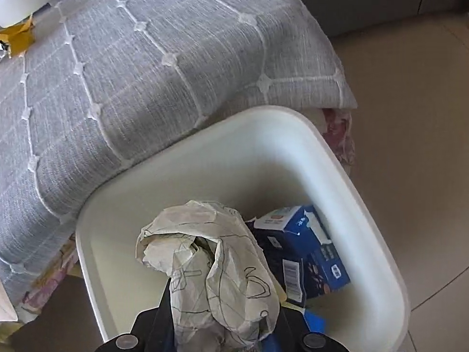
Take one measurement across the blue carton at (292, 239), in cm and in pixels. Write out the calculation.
True span ≈ 10.3 cm
Edges: (277, 209), (322, 295)
Span in the image = √((322 - 277)² + (295 - 209)²) = 97 px
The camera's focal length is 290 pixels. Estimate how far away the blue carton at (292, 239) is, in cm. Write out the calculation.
Depth = focal length × true span / span in the image = 290 × 10.3 / 97 = 30.8 cm
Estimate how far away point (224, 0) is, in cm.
21.3
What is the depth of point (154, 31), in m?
0.221
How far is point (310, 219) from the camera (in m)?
0.286
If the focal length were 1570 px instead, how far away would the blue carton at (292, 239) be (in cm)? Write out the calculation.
Depth = focal length × true span / span in the image = 1570 × 10.3 / 97 = 166.7 cm
